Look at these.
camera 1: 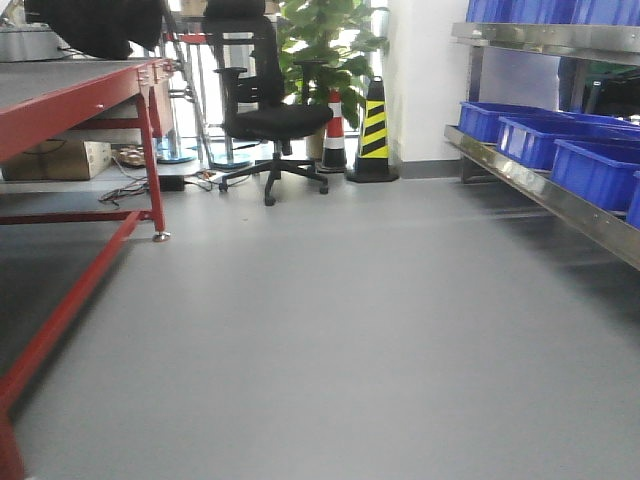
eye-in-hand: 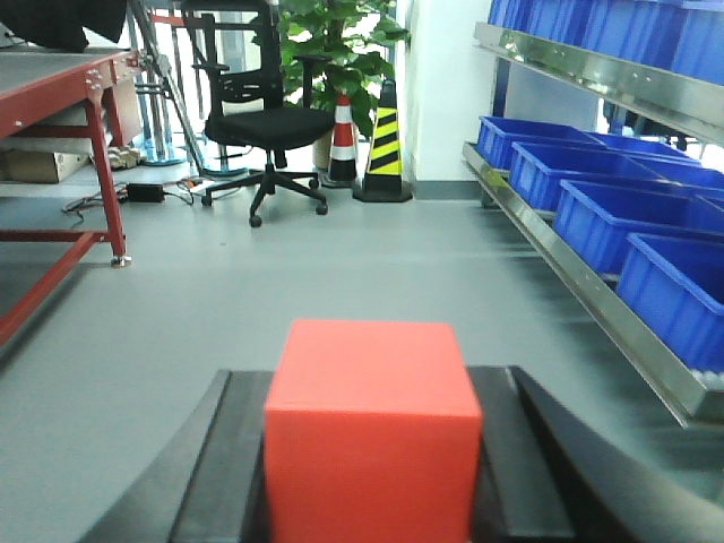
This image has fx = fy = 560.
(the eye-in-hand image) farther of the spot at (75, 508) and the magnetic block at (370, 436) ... spot at (75, 508)
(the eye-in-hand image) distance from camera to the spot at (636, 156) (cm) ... 226
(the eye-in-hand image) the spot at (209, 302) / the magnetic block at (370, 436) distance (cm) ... 206
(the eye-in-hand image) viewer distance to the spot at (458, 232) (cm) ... 264
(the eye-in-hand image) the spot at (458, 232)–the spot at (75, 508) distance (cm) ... 189
